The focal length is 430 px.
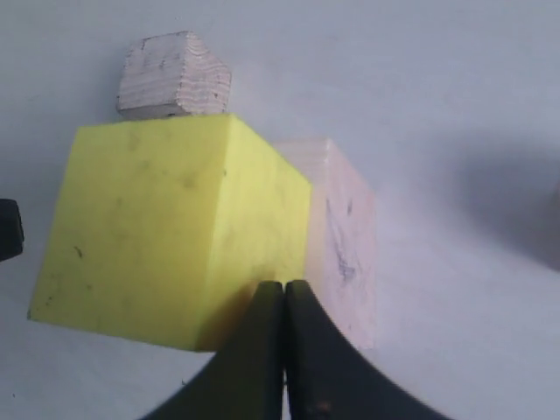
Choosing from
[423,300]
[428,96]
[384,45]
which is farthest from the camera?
[384,45]

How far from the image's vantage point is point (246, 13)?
1.046 ft

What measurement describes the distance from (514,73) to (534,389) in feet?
0.490

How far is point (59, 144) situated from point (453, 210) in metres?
0.323

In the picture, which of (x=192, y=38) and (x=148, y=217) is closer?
(x=148, y=217)

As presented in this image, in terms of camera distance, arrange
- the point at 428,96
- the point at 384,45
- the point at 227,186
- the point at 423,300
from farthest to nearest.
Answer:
the point at 384,45
the point at 428,96
the point at 423,300
the point at 227,186

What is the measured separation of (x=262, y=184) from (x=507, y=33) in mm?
180

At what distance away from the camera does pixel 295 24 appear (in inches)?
11.63

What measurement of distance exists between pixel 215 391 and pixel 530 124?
20.5 centimetres

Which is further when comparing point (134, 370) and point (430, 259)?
point (134, 370)

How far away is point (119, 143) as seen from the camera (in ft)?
0.417

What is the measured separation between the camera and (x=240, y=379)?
72 millimetres

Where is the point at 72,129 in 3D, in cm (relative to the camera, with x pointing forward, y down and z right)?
(37.3, -5.4, -17.7)

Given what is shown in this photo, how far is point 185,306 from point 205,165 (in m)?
0.035

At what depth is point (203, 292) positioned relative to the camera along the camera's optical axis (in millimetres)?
102

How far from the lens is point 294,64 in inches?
11.25

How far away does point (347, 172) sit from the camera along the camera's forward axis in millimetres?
189

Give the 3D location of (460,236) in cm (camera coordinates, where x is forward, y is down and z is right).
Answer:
(21.1, 2.1, 8.8)

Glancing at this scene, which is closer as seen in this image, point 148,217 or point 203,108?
point 148,217

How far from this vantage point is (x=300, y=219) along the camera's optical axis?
0.154 meters

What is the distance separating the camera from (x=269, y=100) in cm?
28.7

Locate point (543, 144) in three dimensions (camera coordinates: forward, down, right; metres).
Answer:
(0.206, -0.023, 0.126)

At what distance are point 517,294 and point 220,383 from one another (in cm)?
17.0
